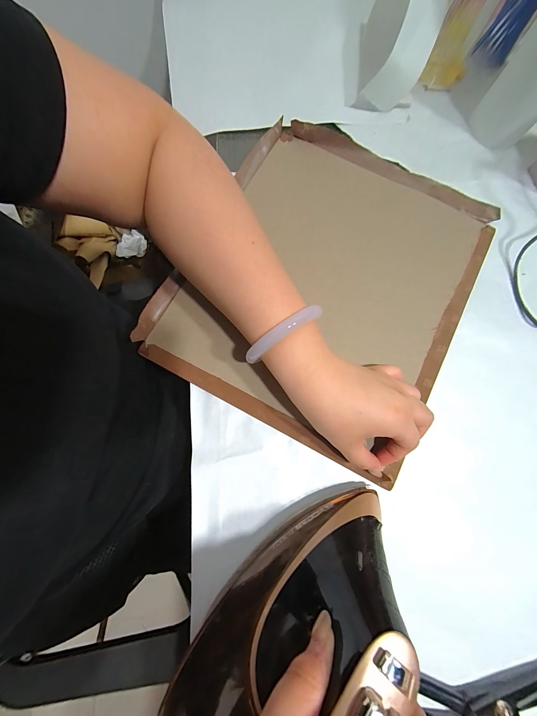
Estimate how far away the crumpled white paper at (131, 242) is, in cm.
68.6
